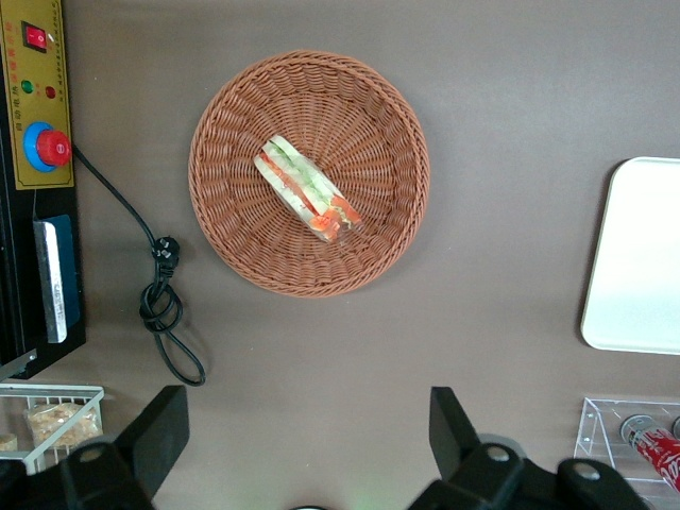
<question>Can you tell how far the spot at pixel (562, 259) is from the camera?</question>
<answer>56 centimeters</answer>
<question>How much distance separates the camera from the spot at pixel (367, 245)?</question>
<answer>55 centimeters</answer>
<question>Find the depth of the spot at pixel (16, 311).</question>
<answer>46 centimeters</answer>
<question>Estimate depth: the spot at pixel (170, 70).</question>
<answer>53 centimeters</answer>
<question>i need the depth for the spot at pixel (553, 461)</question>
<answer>63 centimeters</answer>
